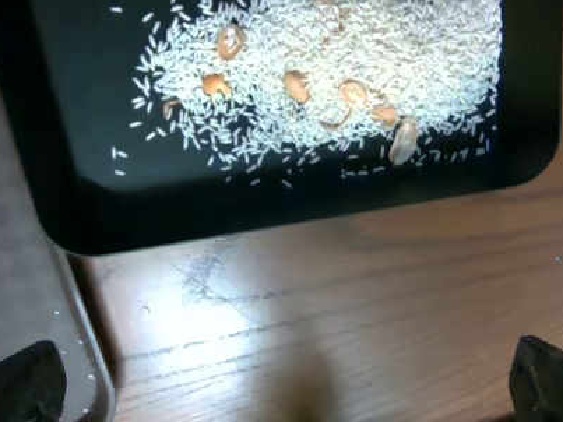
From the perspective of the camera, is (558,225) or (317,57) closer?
(317,57)

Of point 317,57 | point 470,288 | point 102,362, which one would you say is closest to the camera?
point 317,57

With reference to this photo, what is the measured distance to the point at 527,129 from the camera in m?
0.260

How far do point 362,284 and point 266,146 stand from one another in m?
0.111

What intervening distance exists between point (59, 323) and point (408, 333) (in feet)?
0.747

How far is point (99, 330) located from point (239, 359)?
9.2cm

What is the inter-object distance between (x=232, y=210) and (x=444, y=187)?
125mm

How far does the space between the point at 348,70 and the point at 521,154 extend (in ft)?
0.366

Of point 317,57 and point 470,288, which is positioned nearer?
point 317,57

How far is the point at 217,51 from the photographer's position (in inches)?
9.72

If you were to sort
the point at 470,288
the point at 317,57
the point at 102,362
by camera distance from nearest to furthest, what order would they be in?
the point at 317,57, the point at 102,362, the point at 470,288

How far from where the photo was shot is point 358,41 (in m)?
0.252

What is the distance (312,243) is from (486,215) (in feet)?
0.379

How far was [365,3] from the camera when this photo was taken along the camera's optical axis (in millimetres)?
248

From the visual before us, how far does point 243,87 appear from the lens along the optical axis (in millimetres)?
253

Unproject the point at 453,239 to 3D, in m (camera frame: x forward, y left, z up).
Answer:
(0.296, -0.112, -0.019)

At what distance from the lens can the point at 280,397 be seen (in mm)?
314

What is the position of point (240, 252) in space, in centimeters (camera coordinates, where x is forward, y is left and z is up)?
(28.3, 2.5, -2.6)

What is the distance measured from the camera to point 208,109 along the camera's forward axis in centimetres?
25.5

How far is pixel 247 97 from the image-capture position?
0.836 feet

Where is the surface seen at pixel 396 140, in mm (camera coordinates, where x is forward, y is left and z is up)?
(270, -68, 42)

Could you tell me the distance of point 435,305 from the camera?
0.308m

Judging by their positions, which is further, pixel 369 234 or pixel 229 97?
pixel 369 234
